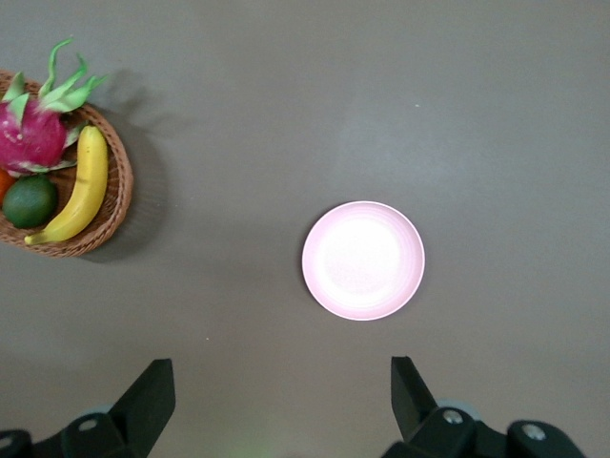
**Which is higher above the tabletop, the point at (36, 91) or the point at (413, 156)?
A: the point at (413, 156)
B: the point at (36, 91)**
B

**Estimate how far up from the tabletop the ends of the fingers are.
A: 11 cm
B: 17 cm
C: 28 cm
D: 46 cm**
D

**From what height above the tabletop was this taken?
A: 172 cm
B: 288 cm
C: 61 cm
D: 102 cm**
C

